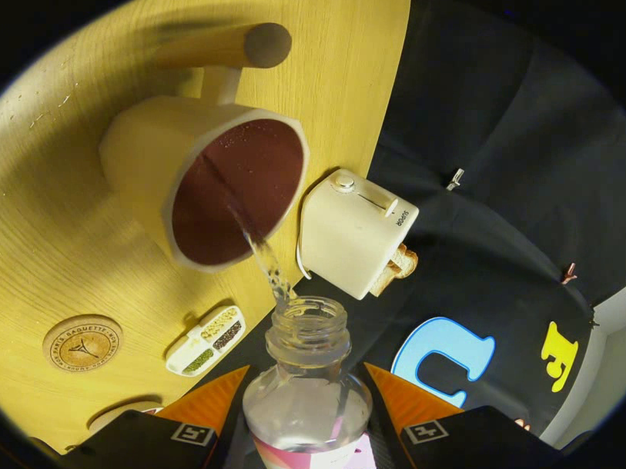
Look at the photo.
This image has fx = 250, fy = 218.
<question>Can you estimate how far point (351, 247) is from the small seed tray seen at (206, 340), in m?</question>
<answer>Roughly 0.275 m.</answer>
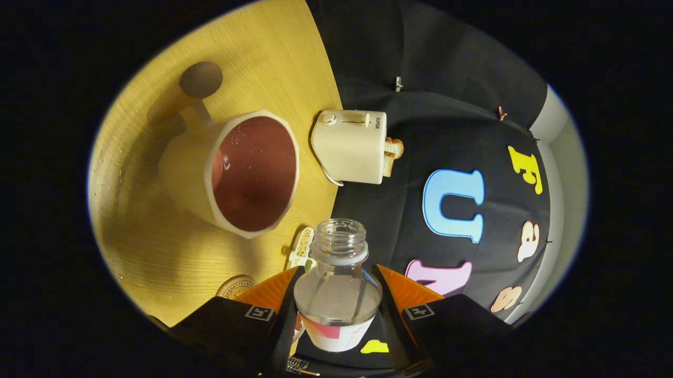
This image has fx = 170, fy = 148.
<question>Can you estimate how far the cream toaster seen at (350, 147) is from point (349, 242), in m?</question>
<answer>Roughly 0.281 m.</answer>
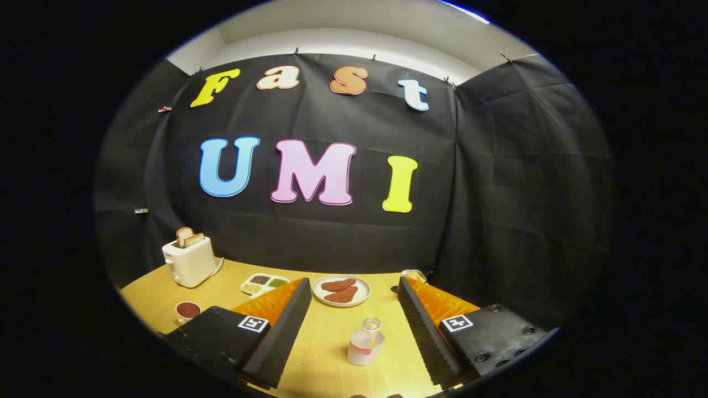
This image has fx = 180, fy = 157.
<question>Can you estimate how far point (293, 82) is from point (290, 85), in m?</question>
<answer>Roughly 0.030 m.</answer>
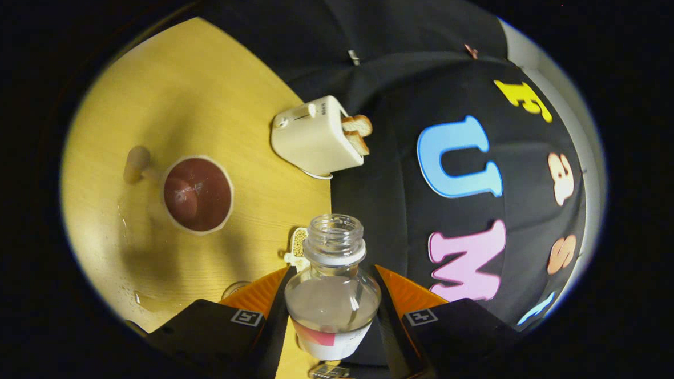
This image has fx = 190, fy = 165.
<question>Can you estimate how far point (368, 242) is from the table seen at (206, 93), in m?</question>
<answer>Roughly 0.636 m.</answer>
